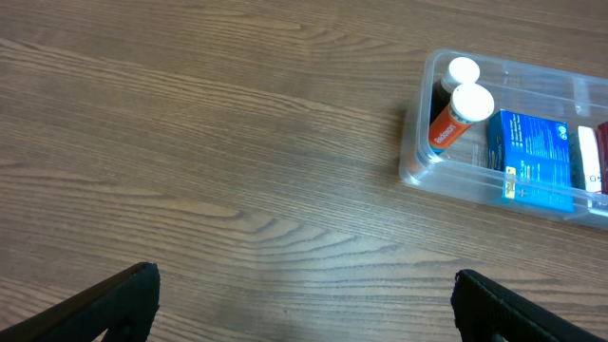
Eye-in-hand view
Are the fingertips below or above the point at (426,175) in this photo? The fingertips appear below the point at (426,175) in the photo.
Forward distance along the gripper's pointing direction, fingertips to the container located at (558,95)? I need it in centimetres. The container located at (558,95): 26.8 centimetres.
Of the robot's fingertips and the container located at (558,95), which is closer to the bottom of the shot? The robot's fingertips are nearer the bottom of the shot than the container located at (558,95).
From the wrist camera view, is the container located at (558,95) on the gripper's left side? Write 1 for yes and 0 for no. 0
